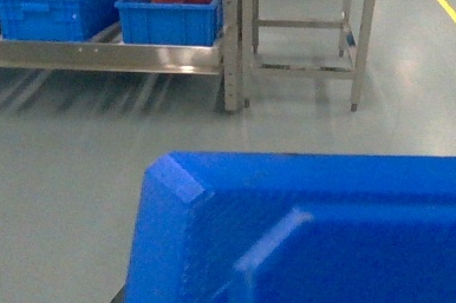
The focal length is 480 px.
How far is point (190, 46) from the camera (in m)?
1.75
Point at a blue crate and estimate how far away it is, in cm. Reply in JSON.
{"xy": [148, 24], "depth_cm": 172.1}
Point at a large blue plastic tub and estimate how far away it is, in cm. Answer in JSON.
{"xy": [64, 10], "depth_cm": 173.0}
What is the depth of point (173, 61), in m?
1.75
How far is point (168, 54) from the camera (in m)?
1.74
